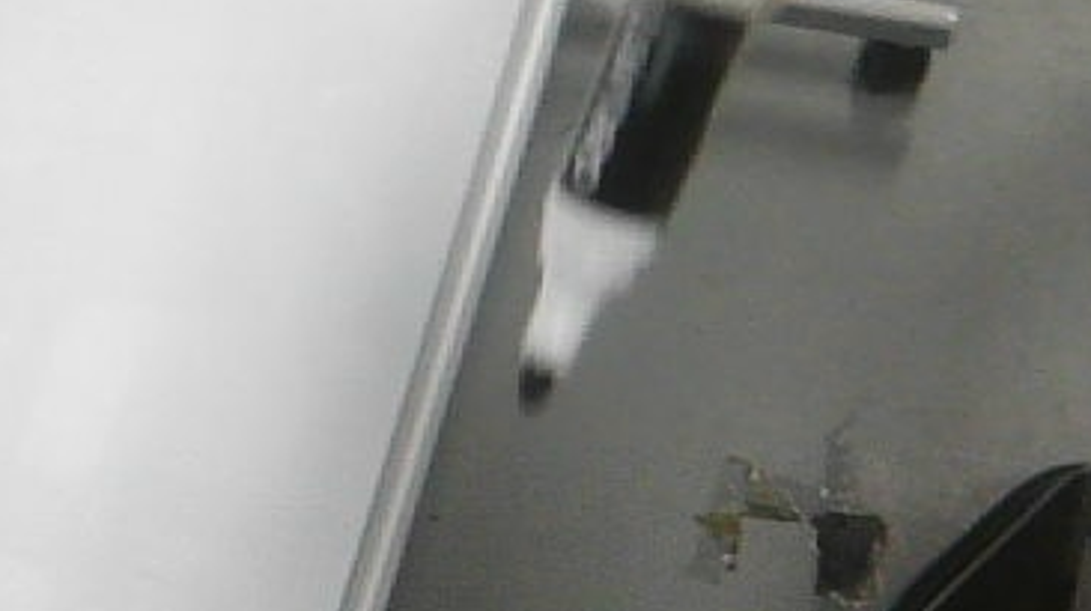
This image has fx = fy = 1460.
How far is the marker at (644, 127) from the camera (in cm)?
15.1
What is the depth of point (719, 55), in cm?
15.0
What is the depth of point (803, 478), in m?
1.086
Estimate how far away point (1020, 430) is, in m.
1.076
